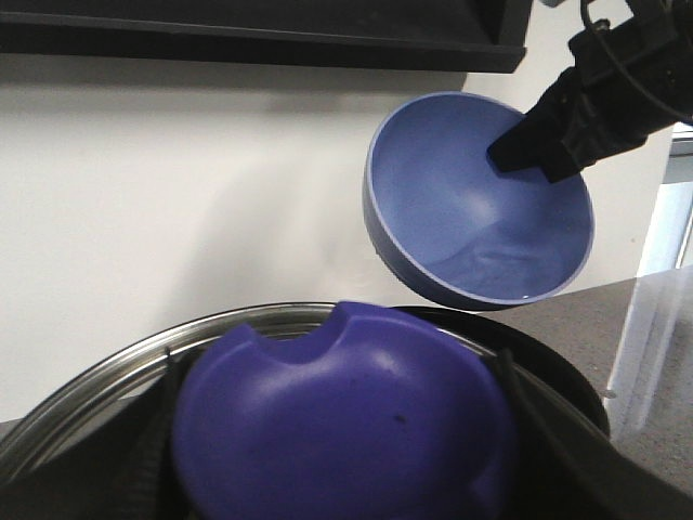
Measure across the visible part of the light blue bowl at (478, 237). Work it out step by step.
Real size ≈ 14.4 cm
Edge pixels: (386, 118), (552, 294)
Size in pixels = √((552 - 386)² + (294 - 118)²) = 242 px
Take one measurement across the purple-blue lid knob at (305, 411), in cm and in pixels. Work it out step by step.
Real size ≈ 5.3 cm
Edge pixels: (177, 411), (509, 411)
Size in pixels = 509 - 177 = 332 px
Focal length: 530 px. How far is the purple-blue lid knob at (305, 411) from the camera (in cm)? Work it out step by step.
Distance from the camera = focal length · real size / size in pixels = 530 · 5.3 / 332 = 8.5 cm
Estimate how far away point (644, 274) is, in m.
0.808
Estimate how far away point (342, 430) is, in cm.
8.6
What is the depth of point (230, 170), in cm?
47.1
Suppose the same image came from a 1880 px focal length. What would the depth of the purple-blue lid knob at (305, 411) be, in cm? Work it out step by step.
Distance from the camera = focal length · real size / size in pixels = 1880 · 5.3 / 332 = 30.0 cm
